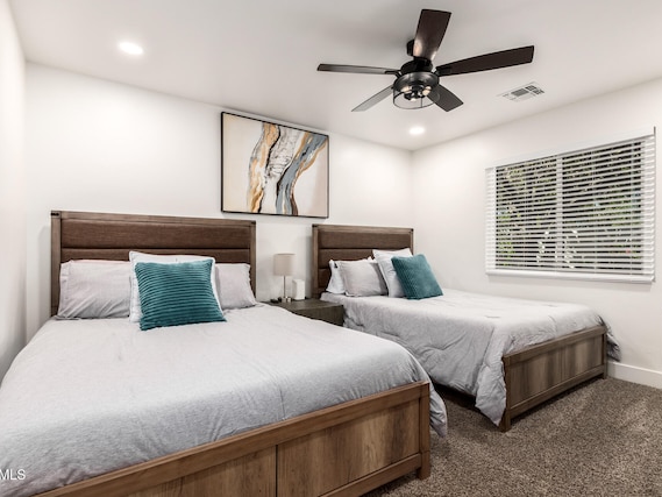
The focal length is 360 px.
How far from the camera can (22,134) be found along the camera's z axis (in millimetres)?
2428

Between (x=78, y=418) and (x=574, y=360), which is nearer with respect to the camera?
(x=78, y=418)

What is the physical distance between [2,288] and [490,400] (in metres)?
2.85

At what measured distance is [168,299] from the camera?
6.87ft

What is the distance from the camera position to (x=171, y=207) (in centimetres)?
313

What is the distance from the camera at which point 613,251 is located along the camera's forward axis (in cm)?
325

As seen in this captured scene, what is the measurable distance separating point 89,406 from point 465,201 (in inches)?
165

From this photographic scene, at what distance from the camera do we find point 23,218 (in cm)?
250

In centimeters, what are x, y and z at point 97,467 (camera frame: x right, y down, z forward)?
(-67, 63, 100)

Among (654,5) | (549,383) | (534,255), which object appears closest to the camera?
(654,5)

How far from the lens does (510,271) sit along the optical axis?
3936 millimetres

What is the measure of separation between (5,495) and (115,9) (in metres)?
2.37

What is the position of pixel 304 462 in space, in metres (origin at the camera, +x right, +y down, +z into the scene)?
(-0.11, 0.85, 1.41)

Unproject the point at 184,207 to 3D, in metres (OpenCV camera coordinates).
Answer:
(-1.34, -0.37, 3.20)

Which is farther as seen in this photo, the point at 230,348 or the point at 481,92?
the point at 481,92

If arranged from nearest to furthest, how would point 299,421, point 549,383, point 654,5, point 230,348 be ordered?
point 299,421
point 230,348
point 654,5
point 549,383

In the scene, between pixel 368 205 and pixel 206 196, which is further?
pixel 368 205

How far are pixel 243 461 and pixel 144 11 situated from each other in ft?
7.95

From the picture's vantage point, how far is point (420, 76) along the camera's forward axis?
7.58 ft

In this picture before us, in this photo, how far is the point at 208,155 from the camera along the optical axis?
3347 millimetres

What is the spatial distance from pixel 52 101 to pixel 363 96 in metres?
2.49

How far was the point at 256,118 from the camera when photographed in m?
3.62

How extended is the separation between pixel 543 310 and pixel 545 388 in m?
0.61
